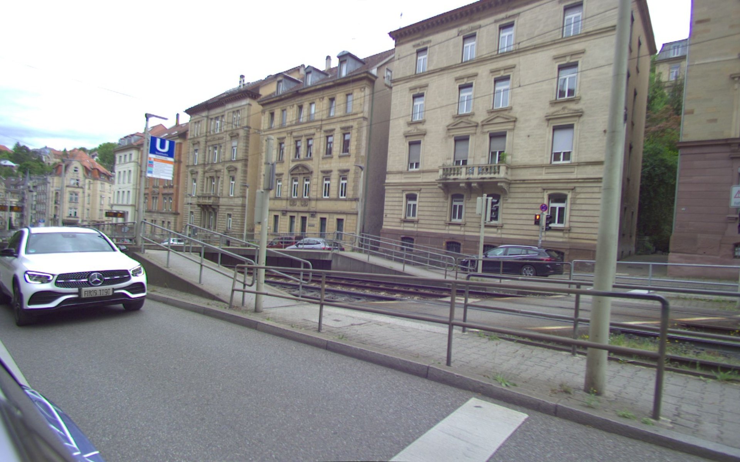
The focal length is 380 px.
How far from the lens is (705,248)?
16798mm

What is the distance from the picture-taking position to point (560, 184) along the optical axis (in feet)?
68.3

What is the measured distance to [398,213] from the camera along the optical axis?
2795 centimetres

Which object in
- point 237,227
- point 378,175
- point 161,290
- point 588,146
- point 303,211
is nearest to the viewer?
point 161,290

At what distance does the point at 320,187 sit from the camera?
3365cm

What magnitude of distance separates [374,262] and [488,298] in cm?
586

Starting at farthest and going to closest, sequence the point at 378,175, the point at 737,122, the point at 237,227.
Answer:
the point at 237,227, the point at 378,175, the point at 737,122

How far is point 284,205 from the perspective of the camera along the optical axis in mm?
36790

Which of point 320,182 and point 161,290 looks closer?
point 161,290

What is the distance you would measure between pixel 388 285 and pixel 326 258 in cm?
417

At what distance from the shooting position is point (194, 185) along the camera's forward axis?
5009cm

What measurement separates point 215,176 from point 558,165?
1504 inches

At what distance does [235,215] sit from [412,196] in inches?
927

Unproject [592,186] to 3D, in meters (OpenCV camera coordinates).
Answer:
(11.76, -2.18, 19.85)

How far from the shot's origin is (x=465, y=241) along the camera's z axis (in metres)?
24.2

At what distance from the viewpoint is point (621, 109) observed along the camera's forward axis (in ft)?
11.1

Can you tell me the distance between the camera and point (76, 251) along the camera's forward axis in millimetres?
8192

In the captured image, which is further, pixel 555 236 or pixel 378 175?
pixel 378 175

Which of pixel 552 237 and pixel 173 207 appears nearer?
pixel 552 237

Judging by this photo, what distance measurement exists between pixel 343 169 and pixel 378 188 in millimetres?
3342

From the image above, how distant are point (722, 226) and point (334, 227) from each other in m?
23.8

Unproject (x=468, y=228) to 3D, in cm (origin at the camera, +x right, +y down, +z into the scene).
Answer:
(658, -6, 2433)

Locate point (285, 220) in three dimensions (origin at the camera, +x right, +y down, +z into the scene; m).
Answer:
(-7.60, -0.87, 36.84)
